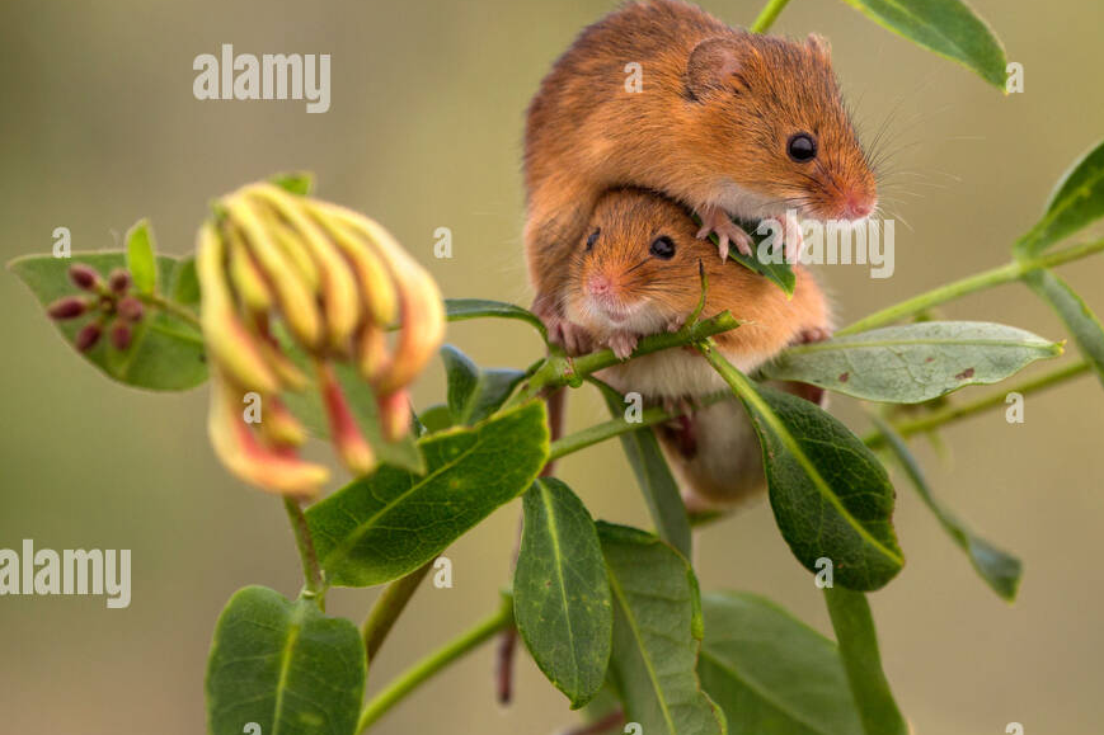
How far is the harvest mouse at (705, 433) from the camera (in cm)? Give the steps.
Edge pixels: (801, 266), (697, 512)
Real size ≈ 2.4 cm
Apparent size = √((801 - 697)² + (512 - 266)²) = 267 px
Focal length ≈ 6150 px
Depth = focal length · real size / apparent size = 6150 · 2.4 / 267 = 55.3 cm
